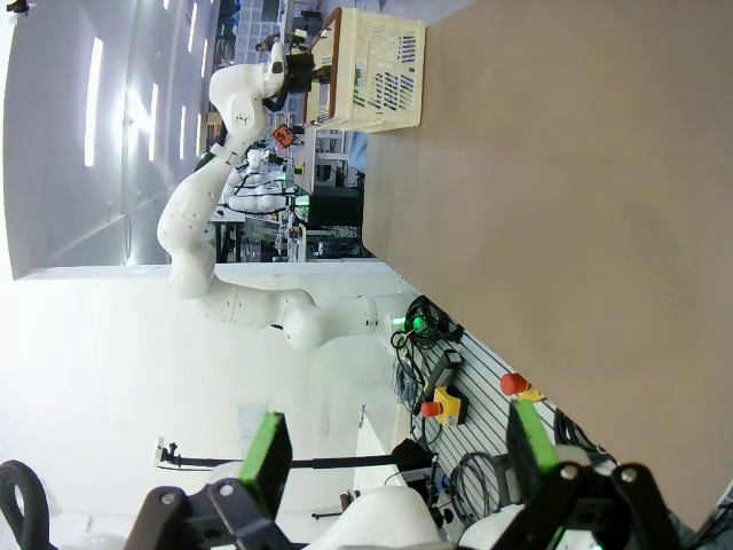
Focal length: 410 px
Range to the basket near (372, 52) in millimetres?
786
nearer the camera? pixel (339, 61) or pixel (85, 342)
pixel (339, 61)
Tell which is farther away: pixel (163, 29) or pixel (560, 193).
pixel (163, 29)
Measure how far the basket near (372, 52) and pixel (560, 193) are from each other. In millimetres, please.
538
